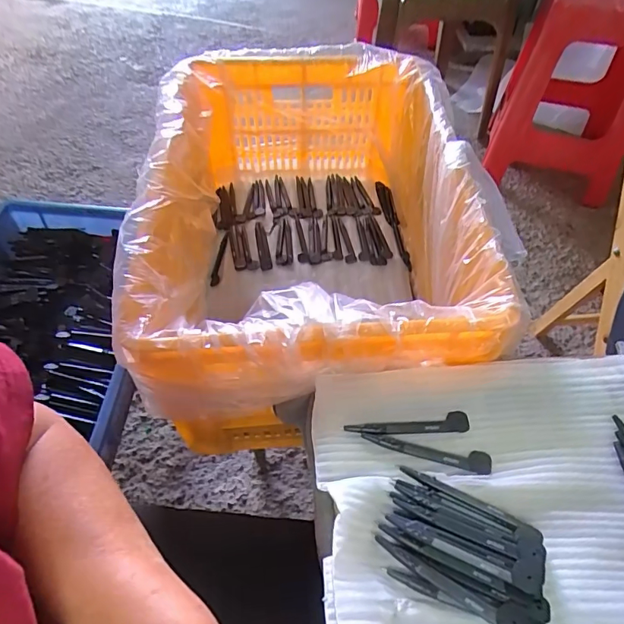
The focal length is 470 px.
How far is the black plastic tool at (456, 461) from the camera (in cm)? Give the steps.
Edges: (361, 437), (491, 460)
True size parallel to the image plane ≈ 10.1 cm
Size in the image = √((491 − 361)² + (460 − 437)²) = 132 px
Depth = focal length × true size / size in the image = 470 × 10.1 / 132 = 36.0 cm
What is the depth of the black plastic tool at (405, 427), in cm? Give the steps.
Edges: (344, 426), (469, 421)
True size parallel to the image plane ≈ 9.8 cm
Size in the image = √((469 − 344)² + (426 − 421)²) = 125 px
Depth = focal length × true size / size in the image = 470 × 9.8 / 125 = 36.8 cm
